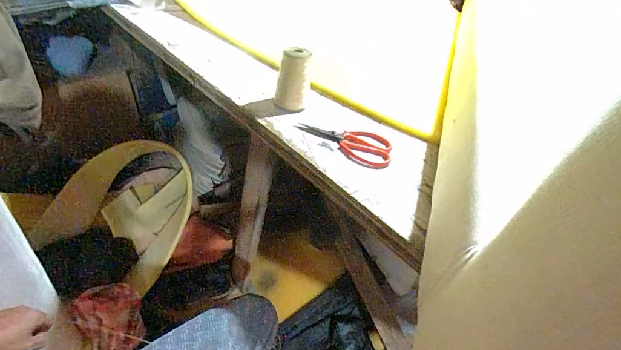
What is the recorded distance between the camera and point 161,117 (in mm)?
1308

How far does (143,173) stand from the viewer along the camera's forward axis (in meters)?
1.27

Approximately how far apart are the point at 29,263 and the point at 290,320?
2.282 ft

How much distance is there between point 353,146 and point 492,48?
1.09 metres

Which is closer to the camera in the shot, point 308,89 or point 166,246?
point 308,89

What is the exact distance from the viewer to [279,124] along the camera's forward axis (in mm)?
660

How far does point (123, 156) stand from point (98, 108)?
1.116 feet

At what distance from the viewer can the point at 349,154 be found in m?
0.62

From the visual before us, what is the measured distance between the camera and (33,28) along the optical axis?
0.95 metres

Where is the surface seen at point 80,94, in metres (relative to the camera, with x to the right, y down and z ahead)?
(-0.847, -0.295, 1.230)

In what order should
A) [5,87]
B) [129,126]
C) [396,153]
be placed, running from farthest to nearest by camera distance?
[129,126]
[5,87]
[396,153]

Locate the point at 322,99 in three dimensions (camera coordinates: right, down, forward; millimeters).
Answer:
(27, -166, 750)

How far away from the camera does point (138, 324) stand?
94.5cm

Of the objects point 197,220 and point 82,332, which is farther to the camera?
point 197,220

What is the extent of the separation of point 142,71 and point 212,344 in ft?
3.20

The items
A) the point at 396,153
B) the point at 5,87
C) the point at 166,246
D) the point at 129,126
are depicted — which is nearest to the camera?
the point at 396,153

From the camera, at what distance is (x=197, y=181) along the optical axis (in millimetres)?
1237

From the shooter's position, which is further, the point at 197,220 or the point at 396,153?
the point at 197,220

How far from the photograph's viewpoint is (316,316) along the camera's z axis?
1038 mm

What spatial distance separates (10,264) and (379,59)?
128.8cm

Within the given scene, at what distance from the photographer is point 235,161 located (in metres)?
1.21

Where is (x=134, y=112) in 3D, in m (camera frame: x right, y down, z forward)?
(-0.684, -0.241, 1.300)

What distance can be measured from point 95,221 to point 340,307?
807 millimetres
